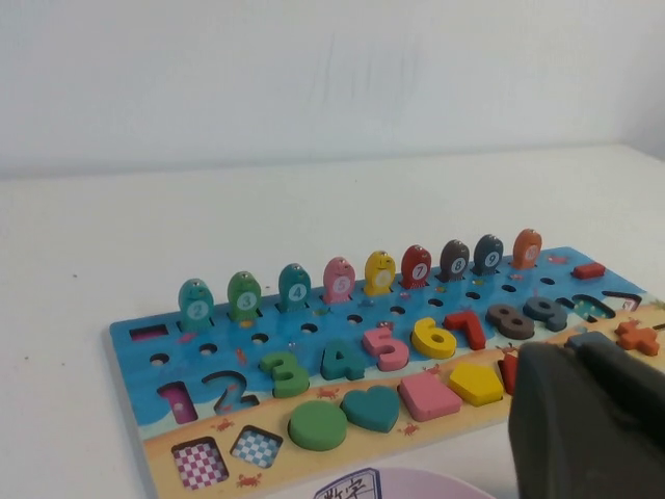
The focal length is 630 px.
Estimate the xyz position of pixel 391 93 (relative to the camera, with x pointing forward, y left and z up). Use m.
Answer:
(0.788, -0.071, 0.203)

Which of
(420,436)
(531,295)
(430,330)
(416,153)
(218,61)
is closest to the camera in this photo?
(420,436)

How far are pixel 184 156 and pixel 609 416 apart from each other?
0.69 m

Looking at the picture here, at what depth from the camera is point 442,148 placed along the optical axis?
2.840ft

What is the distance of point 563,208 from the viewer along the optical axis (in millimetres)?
723

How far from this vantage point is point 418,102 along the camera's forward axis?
812 millimetres

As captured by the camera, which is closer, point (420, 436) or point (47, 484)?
point (47, 484)

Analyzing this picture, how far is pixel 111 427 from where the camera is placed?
1.230 feet

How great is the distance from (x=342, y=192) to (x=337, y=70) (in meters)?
0.15

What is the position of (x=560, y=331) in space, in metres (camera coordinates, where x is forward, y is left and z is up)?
(0.498, -0.177, -0.059)

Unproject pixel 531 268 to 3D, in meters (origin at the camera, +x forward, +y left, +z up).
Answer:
(0.583, -0.181, -0.012)

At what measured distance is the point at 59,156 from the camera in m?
0.67

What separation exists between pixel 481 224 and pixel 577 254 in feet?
0.33

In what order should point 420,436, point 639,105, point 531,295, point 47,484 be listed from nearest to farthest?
point 47,484 → point 420,436 → point 531,295 → point 639,105

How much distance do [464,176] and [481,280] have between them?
265 mm

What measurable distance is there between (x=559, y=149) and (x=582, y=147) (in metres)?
0.06

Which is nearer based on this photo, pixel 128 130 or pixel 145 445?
pixel 145 445

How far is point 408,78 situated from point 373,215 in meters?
0.22

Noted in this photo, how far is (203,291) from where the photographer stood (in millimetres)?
445

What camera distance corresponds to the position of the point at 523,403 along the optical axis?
113 millimetres

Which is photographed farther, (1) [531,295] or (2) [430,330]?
(1) [531,295]

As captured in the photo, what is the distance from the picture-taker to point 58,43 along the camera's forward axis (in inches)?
24.05

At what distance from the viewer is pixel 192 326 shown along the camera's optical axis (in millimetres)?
455
